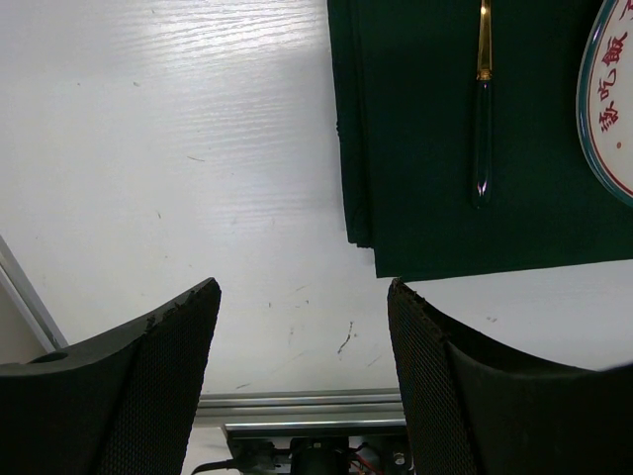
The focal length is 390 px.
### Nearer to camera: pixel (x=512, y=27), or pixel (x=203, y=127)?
Pixel (x=512, y=27) is nearer.

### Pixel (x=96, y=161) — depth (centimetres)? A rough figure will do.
It's about 27 centimeters away.

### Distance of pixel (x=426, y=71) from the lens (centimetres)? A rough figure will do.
About 22 centimeters.

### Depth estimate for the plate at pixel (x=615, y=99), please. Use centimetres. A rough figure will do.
Roughly 22 centimeters from the viewpoint.

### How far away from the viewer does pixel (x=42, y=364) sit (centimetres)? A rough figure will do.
It's roughly 7 centimeters from the lens.

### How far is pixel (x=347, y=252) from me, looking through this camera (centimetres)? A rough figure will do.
That's 30 centimeters.

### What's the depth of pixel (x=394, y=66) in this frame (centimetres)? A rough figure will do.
About 22 centimeters from the camera.

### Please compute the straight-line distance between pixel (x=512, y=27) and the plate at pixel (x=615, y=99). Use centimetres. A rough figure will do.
Around 7 centimeters.

